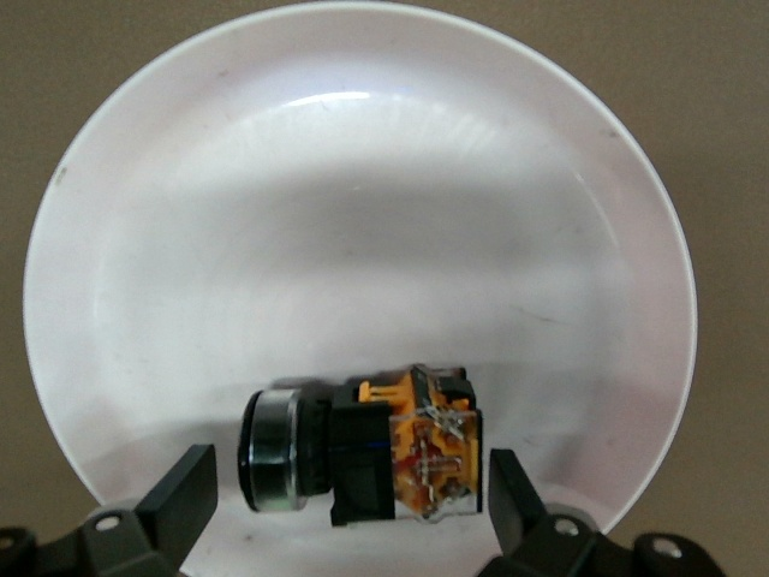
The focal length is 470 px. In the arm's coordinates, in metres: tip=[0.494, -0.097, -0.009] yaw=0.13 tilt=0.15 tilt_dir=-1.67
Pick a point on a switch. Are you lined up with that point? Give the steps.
Switch: at (367, 453)
Where the gripper would land: (356, 459)
Error right in the picture ≈ 0.006 m
Error up in the picture ≈ 0.025 m
Picture right, in the arm's axes = (cos(yaw), sin(yaw)) = (cos(0.13), sin(0.13)) = (0.992, 0.130)
Picture up, in the arm's axes = (-sin(yaw), cos(yaw)) = (-0.130, 0.992)
Move = error right × picture right + error up × picture up = 0.006 × (0.992, 0.130) + 0.025 × (-0.130, 0.992) = (0.003, 0.026) m
New position = tip + move = (0.494, -0.097) + (0.003, 0.026) = (0.497, -0.071) m
Distance to move = √(0.003² + 0.026²) = 0.026 m
Lined up (within 0.02 m)? 0.026 ≥ 0.02, so no
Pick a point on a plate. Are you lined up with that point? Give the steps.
Plate: at (362, 180)
Where the gripper would land: (356, 459)
Error right in the picture ≈ 0.005 m
Error up in the picture ≈ 0.096 m
Picture right, in the arm's axes = (cos(yaw), sin(yaw)) = (cos(0.13), sin(0.13)) = (0.992, 0.130)
Picture up, in the arm's axes = (-sin(yaw), cos(yaw)) = (-0.130, 0.992)
Move = error right × picture right + error up × picture up = 0.005 × (0.992, 0.130) + 0.096 × (-0.130, 0.992) = (-0.008, 0.096) m
New position = tip + move = (0.494, -0.097) + (-0.008, 0.096) = (0.486, -0.001) m
Distance to move = √((-0.008)² + 0.096²) = 0.096 m
Lined up (within 0.02 m)? 0.096 ≥ 0.02, so no
